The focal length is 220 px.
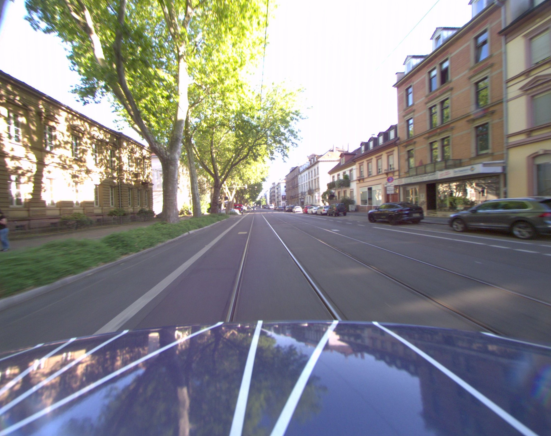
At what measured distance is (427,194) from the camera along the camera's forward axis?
73.8 ft

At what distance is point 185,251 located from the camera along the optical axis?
8634 millimetres

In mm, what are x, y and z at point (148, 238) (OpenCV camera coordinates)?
(-5435, 854, 9178)

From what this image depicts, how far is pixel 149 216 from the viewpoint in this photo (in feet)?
86.9

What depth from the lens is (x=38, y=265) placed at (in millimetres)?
4546

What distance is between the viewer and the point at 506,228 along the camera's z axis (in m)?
10.2

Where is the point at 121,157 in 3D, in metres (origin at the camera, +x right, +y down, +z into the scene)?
(-18.42, -7.21, 25.16)

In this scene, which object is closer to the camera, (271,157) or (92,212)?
(92,212)

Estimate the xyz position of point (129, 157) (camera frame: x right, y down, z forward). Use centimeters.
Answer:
(-1823, -754, 2621)

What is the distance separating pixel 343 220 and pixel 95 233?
2136cm

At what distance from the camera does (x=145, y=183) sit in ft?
96.7

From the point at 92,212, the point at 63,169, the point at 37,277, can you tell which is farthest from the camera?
the point at 92,212

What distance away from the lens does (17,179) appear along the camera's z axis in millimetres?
14344

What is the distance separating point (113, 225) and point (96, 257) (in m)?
20.5

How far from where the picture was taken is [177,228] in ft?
41.4

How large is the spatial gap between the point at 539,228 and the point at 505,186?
8847 millimetres

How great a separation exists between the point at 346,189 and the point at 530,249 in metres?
32.7

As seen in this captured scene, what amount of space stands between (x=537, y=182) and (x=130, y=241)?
22.5m

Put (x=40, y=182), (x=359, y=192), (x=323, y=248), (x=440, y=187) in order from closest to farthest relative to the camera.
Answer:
(x=323, y=248) → (x=40, y=182) → (x=440, y=187) → (x=359, y=192)

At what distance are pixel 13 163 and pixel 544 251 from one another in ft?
89.1

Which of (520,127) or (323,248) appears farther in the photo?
(520,127)

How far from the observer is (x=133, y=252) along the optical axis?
7.63m

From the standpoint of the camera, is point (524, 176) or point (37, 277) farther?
point (524, 176)
